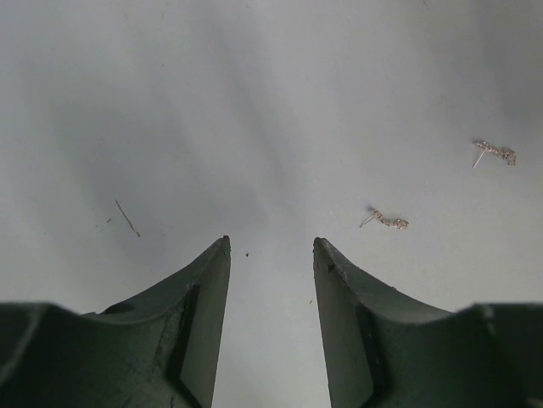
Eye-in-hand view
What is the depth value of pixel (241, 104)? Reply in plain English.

Pixel (241, 104) sits 185 millimetres from the camera.

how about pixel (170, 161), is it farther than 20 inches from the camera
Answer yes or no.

no

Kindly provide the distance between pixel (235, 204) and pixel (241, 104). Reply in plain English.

Between pixel (235, 204) and pixel (241, 104), the distance is 57 millimetres.

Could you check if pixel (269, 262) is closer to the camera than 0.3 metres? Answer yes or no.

yes

